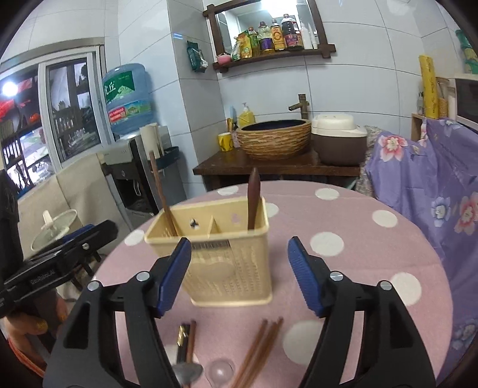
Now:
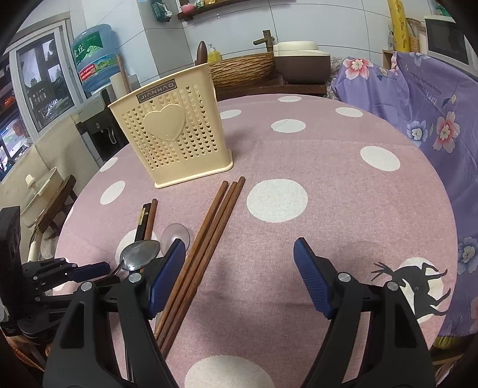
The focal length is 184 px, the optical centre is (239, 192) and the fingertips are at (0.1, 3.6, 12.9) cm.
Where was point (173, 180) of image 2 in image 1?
[212, 303]
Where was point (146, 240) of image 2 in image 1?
[190, 365]
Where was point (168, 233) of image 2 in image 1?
[214, 367]
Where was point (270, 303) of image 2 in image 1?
out of view
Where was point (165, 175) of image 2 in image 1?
[204, 298]
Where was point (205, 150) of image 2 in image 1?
[249, 289]
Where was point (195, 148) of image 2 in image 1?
[239, 287]
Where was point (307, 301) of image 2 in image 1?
out of view
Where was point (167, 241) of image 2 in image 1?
[212, 372]
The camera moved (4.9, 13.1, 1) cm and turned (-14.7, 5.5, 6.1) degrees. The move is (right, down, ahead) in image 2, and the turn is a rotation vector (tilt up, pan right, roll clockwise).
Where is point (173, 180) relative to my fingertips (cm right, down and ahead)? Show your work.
In image 1: (212, 303)
Lens distortion: too large to triangulate
Estimated depth ≈ 27.5 cm
Right of the camera ≈ -10.3 cm
Down from the camera ≈ -1.9 cm
Offset = (right, down, depth) - fingertips = (-10.3, -1.9, 27.5) - (0.1, 3.6, 12.9) = (-10.4, -5.5, 14.6) cm
Between the fingers? no
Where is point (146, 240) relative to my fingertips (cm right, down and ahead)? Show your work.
In image 1: (190, 365)
Lens distortion: too large to triangulate
Estimated depth ≈ 19.1 cm
Right of the camera ≈ -10.9 cm
Down from the camera ≈ 5.6 cm
Offset = (right, down, depth) - fingertips = (-10.9, 5.6, 19.1) - (0.1, 3.6, 12.9) = (-11.0, 2.0, 6.2) cm
Between the fingers? no
